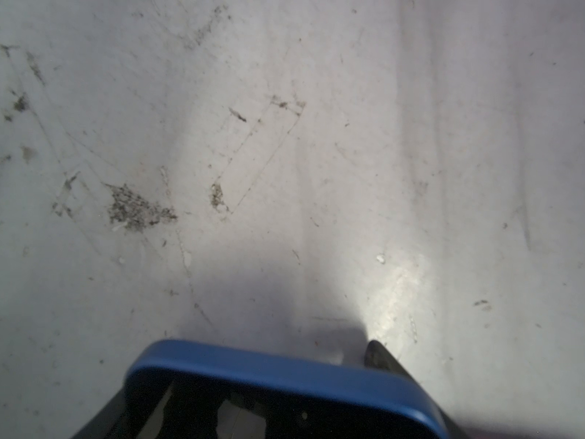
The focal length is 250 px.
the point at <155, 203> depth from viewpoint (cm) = 9.5
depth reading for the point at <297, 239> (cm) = 9.8
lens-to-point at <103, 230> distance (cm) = 9.4
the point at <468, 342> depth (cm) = 10.3
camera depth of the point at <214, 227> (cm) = 9.6
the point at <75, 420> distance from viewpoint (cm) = 9.5
